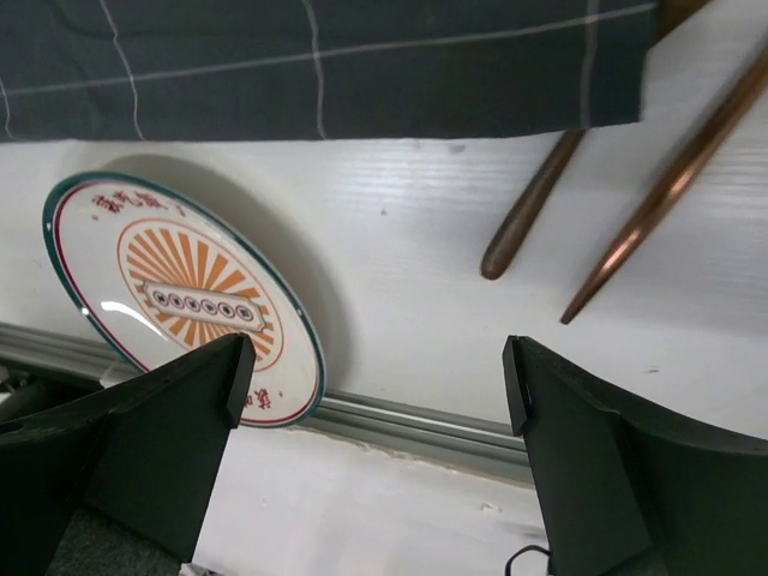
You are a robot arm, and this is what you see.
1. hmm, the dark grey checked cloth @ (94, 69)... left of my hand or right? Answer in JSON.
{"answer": "left"}
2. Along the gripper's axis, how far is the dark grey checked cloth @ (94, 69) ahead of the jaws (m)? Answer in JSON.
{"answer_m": 0.133}
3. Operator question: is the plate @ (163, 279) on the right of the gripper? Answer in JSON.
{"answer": false}
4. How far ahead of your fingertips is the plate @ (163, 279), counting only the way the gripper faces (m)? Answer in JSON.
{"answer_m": 0.115}
